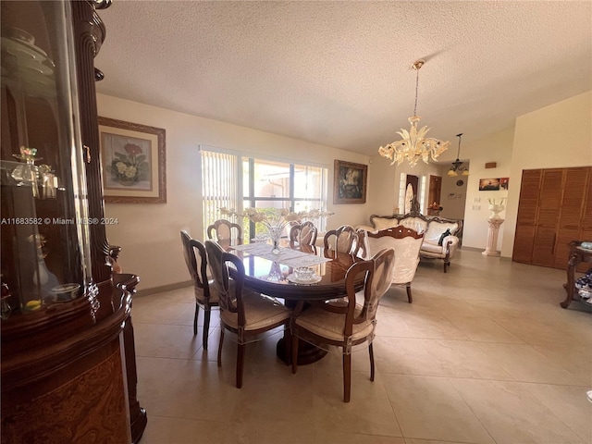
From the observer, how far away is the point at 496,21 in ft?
7.43

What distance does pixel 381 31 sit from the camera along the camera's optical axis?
2213 millimetres

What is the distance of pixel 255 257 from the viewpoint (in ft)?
7.56

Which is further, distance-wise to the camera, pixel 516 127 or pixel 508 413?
pixel 516 127

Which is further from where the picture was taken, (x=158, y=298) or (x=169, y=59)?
(x=158, y=298)

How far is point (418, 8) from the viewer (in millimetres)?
2012

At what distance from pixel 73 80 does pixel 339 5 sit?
202 centimetres

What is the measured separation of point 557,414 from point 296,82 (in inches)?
140

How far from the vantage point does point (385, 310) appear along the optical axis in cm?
284

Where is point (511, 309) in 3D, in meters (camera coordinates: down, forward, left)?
(1.05, 2.87, -2.58)

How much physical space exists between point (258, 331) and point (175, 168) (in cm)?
252

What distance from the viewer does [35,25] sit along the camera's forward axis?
0.69 meters

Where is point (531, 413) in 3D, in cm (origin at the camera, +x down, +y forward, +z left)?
(119, 148, -146)

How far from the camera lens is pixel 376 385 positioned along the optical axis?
5.56 feet

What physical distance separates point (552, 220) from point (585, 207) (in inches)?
18.1

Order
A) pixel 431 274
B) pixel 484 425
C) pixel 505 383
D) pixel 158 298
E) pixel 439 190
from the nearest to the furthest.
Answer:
pixel 484 425 < pixel 505 383 < pixel 158 298 < pixel 431 274 < pixel 439 190

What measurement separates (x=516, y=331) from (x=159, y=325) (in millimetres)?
3574

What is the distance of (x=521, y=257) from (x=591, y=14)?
4.25 m

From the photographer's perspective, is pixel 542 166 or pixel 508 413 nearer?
pixel 508 413

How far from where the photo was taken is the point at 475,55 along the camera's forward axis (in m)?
2.71

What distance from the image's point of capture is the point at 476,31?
2354mm

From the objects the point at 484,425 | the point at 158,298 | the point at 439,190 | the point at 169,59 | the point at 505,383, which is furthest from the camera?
the point at 439,190

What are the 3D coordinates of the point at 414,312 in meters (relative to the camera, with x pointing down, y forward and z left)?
(1.06, 2.80, -1.39)
